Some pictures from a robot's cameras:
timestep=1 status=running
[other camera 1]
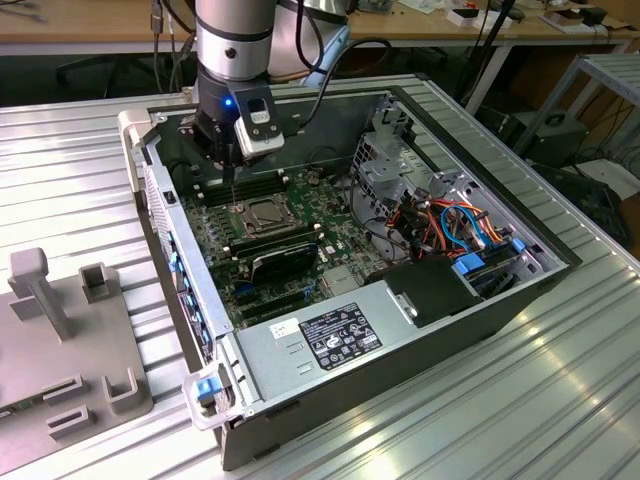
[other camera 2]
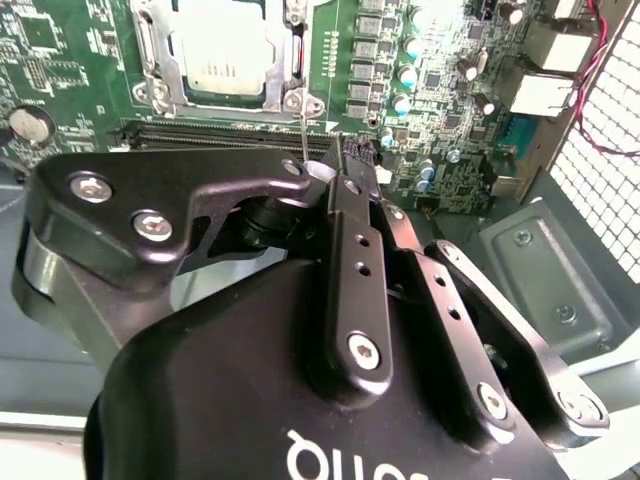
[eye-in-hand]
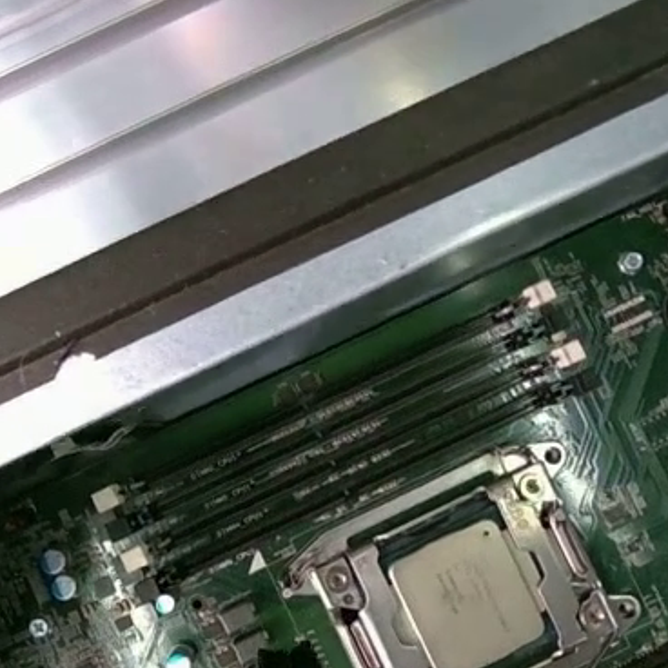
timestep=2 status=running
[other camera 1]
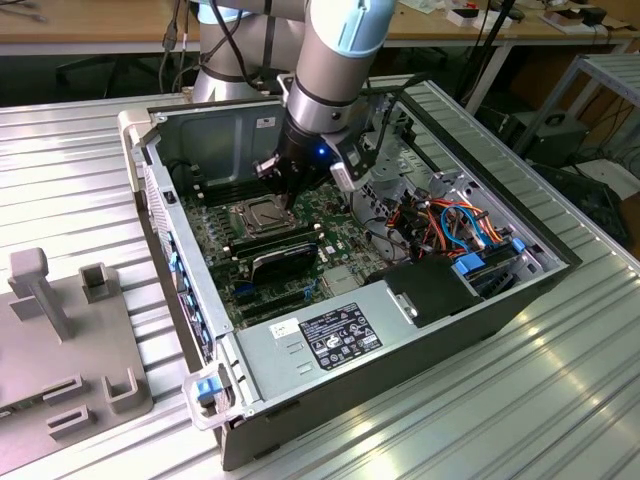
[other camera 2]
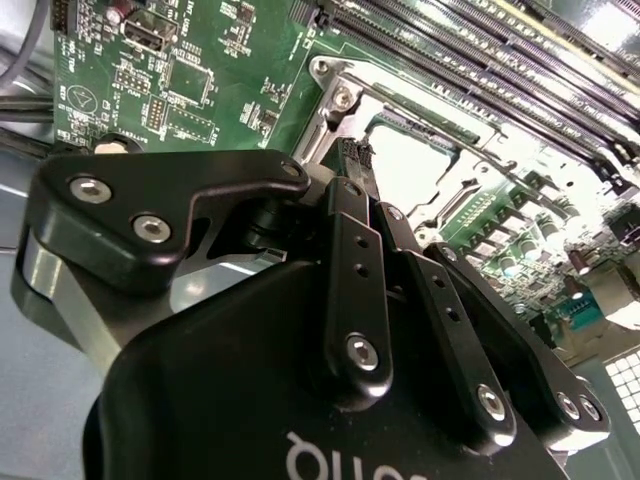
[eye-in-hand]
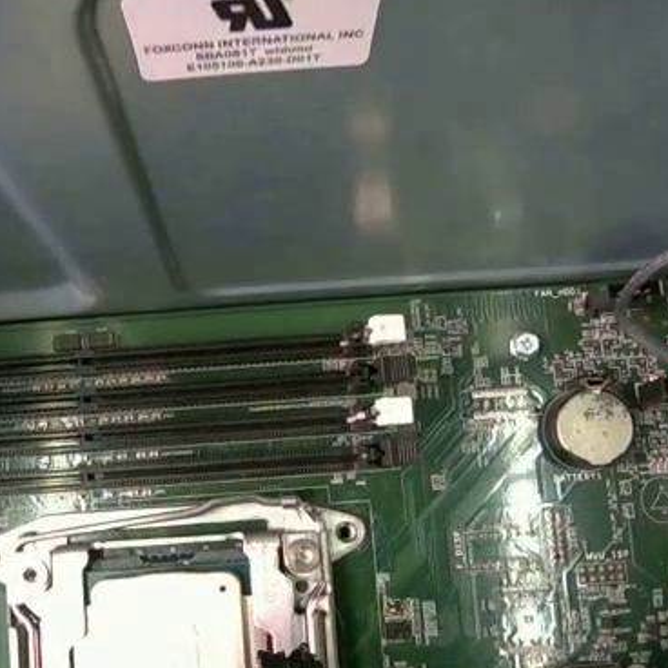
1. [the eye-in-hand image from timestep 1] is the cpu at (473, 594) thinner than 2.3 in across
yes
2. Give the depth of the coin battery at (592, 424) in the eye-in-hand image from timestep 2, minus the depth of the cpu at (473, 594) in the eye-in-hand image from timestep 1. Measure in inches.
-1.6 in
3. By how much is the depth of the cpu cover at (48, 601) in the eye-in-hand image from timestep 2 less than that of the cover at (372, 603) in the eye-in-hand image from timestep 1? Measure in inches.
1.7 in
